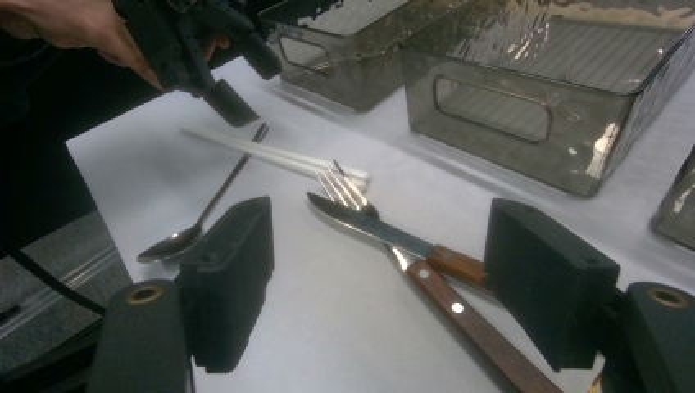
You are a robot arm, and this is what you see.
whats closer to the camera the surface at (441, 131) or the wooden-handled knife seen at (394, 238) the wooden-handled knife seen at (394, 238)
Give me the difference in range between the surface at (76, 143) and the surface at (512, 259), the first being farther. approx. 33.6cm
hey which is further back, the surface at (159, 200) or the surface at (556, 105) the surface at (159, 200)
